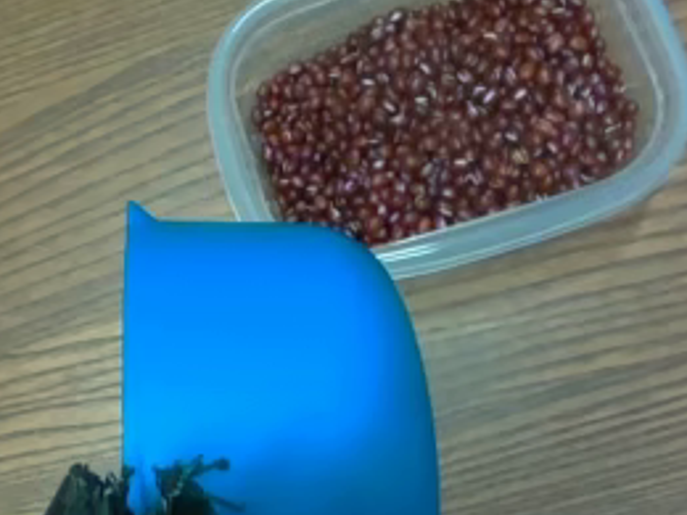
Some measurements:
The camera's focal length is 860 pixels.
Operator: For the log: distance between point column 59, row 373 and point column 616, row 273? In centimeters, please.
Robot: 23.7 cm
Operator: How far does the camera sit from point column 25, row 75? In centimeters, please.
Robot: 39.7 cm
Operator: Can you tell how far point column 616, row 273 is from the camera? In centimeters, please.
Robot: 37.4 cm
